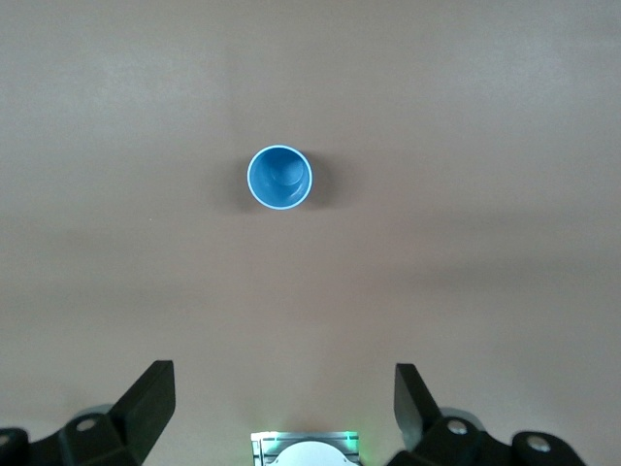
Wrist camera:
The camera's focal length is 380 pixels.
[request] Should the jaws be shifted right to match up with the cup at pixel (278, 170)?
[reply] No
[request] In the gripper frame, how far must I translate up or down so I'm aligned with the cup at pixel (278, 170)? Use meters.
[reply] 0.108 m up
[request] How far forward, along the gripper's axis, is the cup at pixel (278, 170) from the tips of the jaws? Use meters.
[reply] 0.408 m
